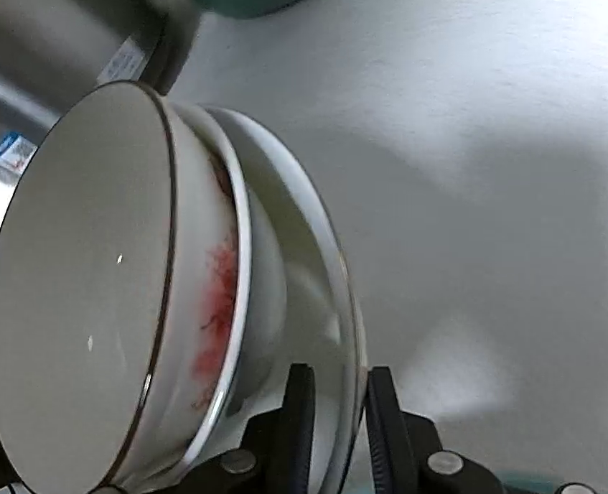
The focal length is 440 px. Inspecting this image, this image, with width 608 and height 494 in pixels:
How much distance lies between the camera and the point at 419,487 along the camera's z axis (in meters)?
0.073

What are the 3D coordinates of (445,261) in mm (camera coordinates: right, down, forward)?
(63, 6, 188)

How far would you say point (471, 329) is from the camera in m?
0.172

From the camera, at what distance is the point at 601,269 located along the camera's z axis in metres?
0.155

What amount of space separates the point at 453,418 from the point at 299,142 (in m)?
0.169

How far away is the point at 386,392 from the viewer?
104 millimetres

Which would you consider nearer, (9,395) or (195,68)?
(9,395)

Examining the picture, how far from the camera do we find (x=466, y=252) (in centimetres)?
18.5

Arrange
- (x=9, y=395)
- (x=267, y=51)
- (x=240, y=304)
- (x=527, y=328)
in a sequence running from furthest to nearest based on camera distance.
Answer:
(x=267, y=51)
(x=527, y=328)
(x=9, y=395)
(x=240, y=304)

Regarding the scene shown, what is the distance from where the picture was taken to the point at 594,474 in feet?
0.416

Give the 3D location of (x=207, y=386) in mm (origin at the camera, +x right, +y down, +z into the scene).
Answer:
(-23, 32, 97)

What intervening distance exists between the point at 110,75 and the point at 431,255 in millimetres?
247

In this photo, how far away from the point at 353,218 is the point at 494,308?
0.082 metres

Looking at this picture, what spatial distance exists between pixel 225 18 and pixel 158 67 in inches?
2.92

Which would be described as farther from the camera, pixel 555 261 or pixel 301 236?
pixel 555 261

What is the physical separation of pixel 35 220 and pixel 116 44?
19.5cm

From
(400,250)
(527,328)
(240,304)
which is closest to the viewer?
(240,304)

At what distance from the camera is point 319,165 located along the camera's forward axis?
0.237m

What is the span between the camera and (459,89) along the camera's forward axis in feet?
0.708

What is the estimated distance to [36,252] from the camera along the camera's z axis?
12.9 cm

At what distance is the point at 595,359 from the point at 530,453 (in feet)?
0.153

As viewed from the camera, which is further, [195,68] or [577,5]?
[195,68]

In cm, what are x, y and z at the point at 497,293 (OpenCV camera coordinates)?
(8.2, 1.9, 17.3)
